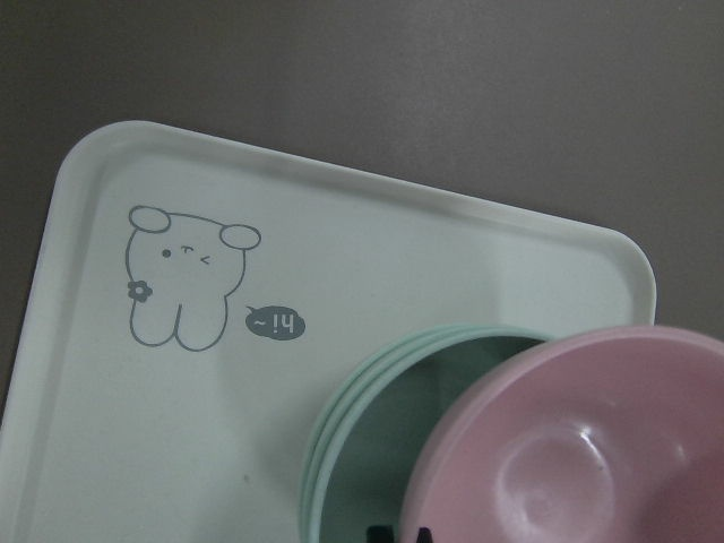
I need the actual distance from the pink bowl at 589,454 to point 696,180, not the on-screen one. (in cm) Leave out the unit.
20.1
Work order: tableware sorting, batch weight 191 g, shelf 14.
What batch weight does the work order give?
191 g
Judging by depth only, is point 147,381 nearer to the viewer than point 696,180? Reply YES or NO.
YES
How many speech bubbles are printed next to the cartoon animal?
There is one speech bubble.
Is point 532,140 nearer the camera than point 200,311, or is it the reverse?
point 200,311
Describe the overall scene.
A white tray with rounded corners and a cartoon animal printed on it lies on a plain grey-brown surface. Nested pale green bowls sit on the tray, and a pink bowl at the lower right overlaps them from above. The lighting is dim.
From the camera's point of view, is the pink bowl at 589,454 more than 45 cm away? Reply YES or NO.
NO
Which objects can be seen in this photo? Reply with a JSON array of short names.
["white tray", "green bowls", "pink bowl", "grey surface"]
